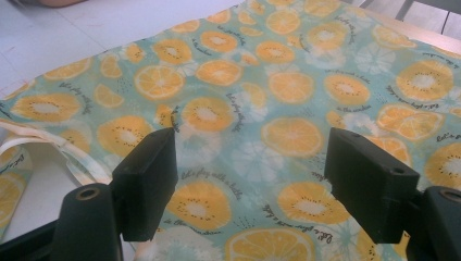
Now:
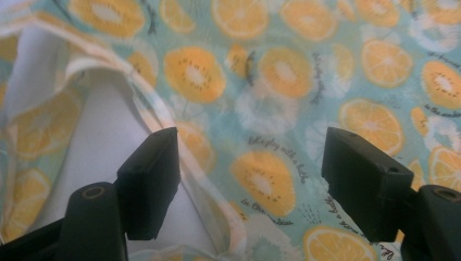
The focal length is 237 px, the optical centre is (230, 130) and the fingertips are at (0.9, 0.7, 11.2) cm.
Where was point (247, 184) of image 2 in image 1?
[179, 211]
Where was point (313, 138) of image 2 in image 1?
[240, 158]
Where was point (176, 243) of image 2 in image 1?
out of view
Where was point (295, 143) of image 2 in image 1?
[223, 166]
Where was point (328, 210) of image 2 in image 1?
[265, 216]
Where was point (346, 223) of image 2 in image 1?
[282, 221]
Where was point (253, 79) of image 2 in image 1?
[178, 126]
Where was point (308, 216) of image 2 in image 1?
[242, 225]
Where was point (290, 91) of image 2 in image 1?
[213, 127]
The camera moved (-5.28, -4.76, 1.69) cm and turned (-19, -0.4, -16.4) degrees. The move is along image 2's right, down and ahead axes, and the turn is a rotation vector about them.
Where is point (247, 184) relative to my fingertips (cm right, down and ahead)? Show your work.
In image 1: (179, 211)
Lens distortion: small
Without the rotation = (179, 211) rotated by (19, 0.4, 16.4) degrees = (174, 114)
Disparity in x = 174 - 247 = -73 px
Pixels from centre = 174 - 230 = -56 px
Depth = (focal length × move right - pixels from centre × move ahead) / disparity = (237 × (-5.28) - (-56) × 1.69) / (-73) = (-1251.36 - (-94.64)) / (-73) = -1156.72 / (-73) = 15.8 cm
Right of the camera = (x - centre x) × depth / focal length = (247 - 230) × 15.8 / 237 = 1.1 cm
Down from the camera = (y - centre y) × depth / focal length = (184 - 130) × 15.8 / 237 = 3.6 cm
From the fingertips = (right, down, depth) - fingertips = (1.1, 3.6, 15.8) - (0.9, 0.7, 11.2) = (0.2, 2.9, 4.6) cm
Between the fingers? no
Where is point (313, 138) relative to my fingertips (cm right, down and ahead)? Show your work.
In image 1: (240, 158)
Lens distortion: small
Without the rotation = (240, 158) rotated by (19, 0.4, 16.4) degrees = (245, 82)
Disparity in x = 245 - 313 = -68 px
Pixels from centre = 245 - 230 = 15 px
Depth = (focal length × move right - pixels from centre × move ahead) / disparity = (237 × (-5.28) - 15 × 1.69) / (-68) = (-1251.36 - 25.35) / (-68) = -1276.71 / (-68) = 18.8 cm
Right of the camera = (x - centre x) × depth / focal length = (313 - 230) × 18.8 / 237 = 6.6 cm
Down from the camera = (y - centre y) × depth / focal length = (138 - 130) × 18.8 / 237 = 0.6 cm
From the fingertips = (right, down, depth) - fingertips = (6.6, 0.6, 18.8) - (0.9, 0.7, 11.2) = (5.7, -0.1, 7.6) cm
Between the fingers? no
